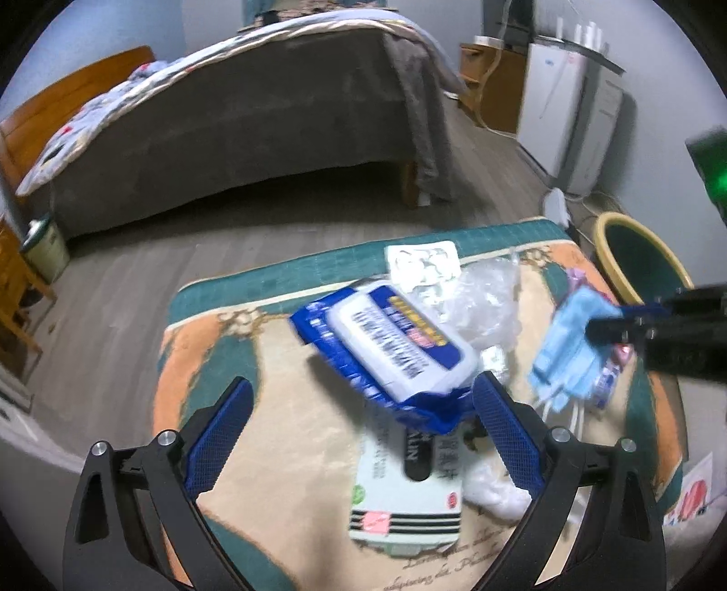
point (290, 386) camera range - 21.5 centimetres
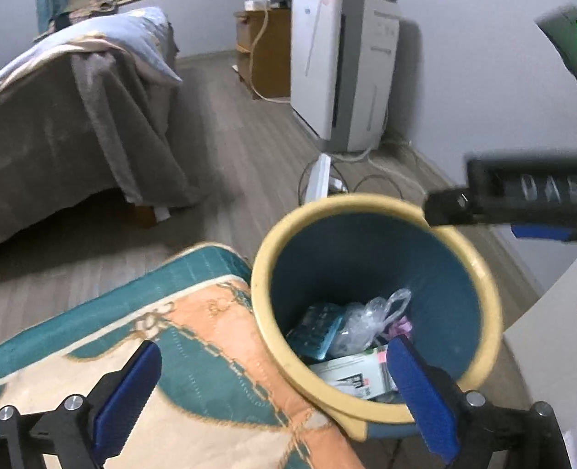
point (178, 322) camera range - 23.8 centimetres
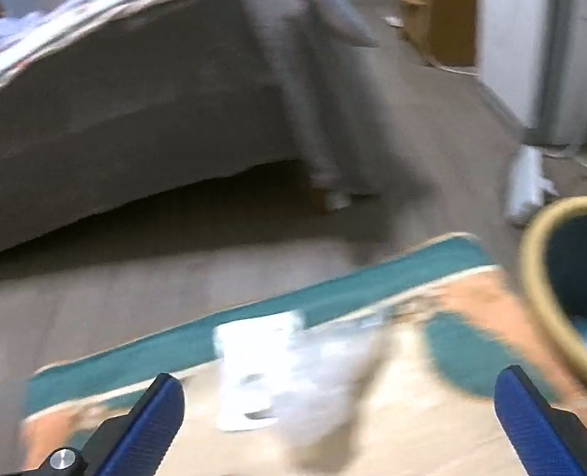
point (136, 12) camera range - 56.4 centimetres
